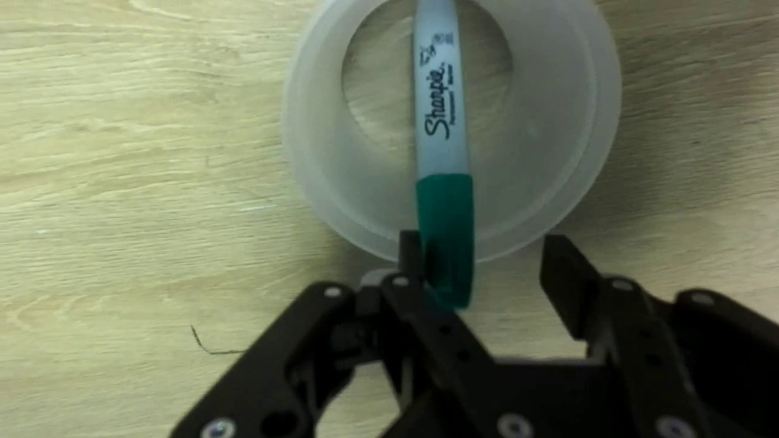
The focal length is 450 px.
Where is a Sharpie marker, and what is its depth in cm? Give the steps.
Position in the image: (443, 152)
Edges: (416, 155), (468, 153)
Apparent size = √((468 − 416)² + (155 − 153)²) = 52 px
Real size ≈ 2.1 cm
Depth = focal length × real size / apparent size = 450 × 2.1 / 52 = 18.2 cm
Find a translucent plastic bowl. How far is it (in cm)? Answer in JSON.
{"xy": [542, 128], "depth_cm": 19.0}
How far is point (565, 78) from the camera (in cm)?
16.8
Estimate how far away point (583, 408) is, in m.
0.083
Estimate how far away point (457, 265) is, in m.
0.169
